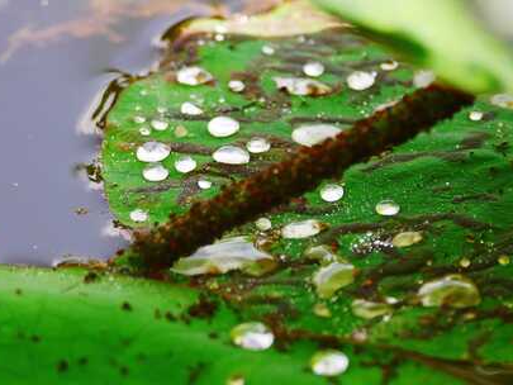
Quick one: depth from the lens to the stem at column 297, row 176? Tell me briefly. Around 27.0cm.
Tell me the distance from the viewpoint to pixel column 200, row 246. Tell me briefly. 25.6cm, roughly.
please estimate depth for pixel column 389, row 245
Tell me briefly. Close to 25.2cm.
